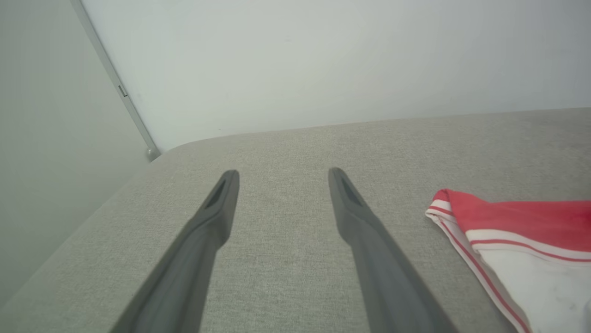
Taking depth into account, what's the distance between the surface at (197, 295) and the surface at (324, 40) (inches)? 24.6
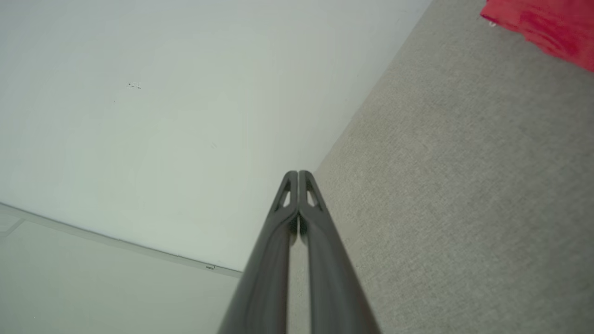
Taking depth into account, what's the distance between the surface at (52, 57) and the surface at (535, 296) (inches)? 36.5
